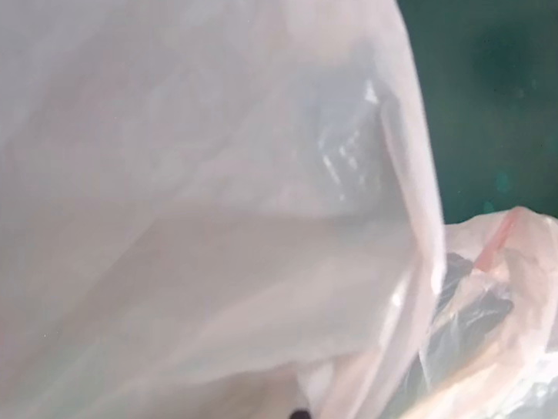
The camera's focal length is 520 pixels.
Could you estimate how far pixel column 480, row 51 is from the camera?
0.375 m
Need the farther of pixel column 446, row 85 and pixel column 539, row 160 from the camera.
Pixel column 539, row 160
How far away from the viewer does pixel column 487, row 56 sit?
0.379 m
